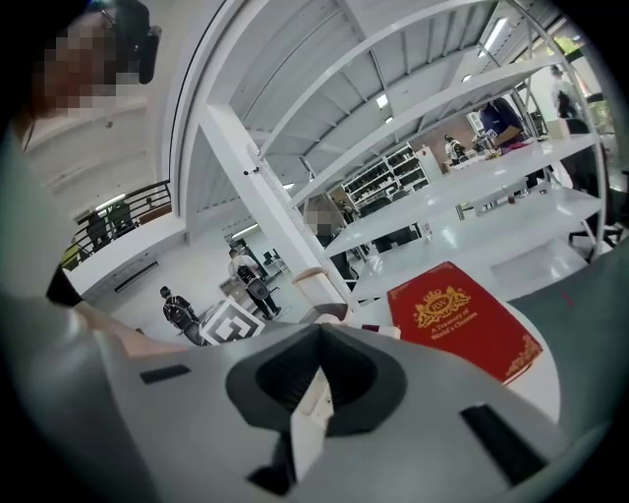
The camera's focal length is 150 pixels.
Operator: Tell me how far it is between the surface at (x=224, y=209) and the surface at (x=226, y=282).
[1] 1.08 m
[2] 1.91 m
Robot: [2] 1.91 m
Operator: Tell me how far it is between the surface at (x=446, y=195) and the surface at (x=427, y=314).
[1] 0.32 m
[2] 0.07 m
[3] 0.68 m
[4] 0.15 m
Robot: [3] 0.68 m
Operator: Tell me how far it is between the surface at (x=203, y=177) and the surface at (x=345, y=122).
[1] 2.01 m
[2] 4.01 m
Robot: [1] 2.01 m
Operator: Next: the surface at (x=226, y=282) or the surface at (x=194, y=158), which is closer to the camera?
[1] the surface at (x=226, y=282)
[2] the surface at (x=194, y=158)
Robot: [2] the surface at (x=194, y=158)
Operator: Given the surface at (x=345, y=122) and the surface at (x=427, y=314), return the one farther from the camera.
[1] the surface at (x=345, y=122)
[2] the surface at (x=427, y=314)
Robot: [1] the surface at (x=345, y=122)
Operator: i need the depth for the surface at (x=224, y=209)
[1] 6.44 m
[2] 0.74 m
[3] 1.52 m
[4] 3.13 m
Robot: [4] 3.13 m
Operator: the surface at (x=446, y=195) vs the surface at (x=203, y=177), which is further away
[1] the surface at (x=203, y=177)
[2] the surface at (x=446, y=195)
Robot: [1] the surface at (x=203, y=177)
